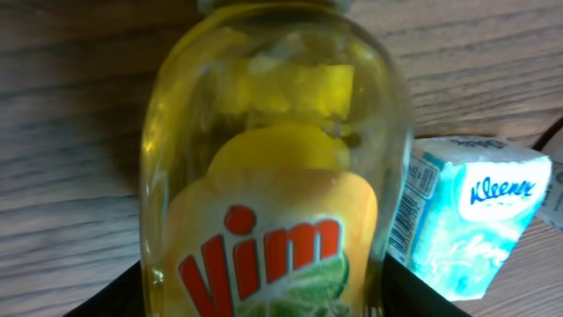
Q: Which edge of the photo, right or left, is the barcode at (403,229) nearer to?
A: Right
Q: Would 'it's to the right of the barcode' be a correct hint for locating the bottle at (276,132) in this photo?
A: No
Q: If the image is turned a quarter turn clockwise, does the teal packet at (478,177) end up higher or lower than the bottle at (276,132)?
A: Lower
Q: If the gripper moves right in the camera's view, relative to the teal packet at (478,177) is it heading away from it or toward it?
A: Toward it
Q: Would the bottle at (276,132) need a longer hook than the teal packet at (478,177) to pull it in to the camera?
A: No
